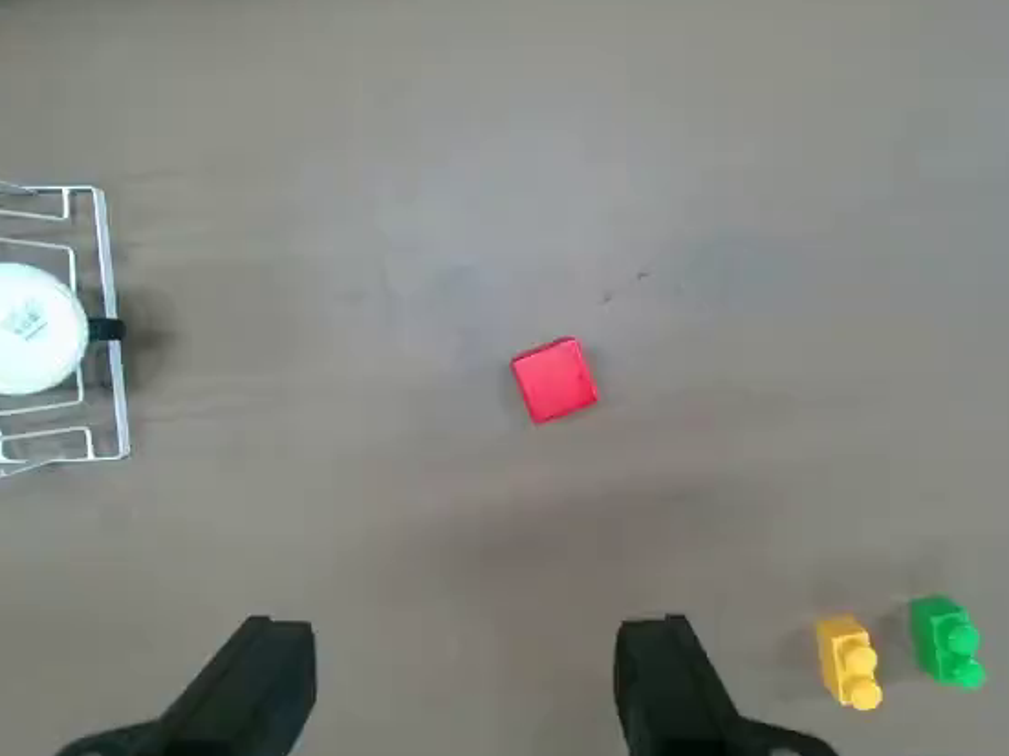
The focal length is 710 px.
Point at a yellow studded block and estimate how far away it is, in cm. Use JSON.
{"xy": [848, 658], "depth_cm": 58.8}
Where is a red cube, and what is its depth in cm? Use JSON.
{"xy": [555, 381], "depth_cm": 54.8}
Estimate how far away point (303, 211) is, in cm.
58.5
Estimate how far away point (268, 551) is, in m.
0.622
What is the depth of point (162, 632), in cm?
63.1
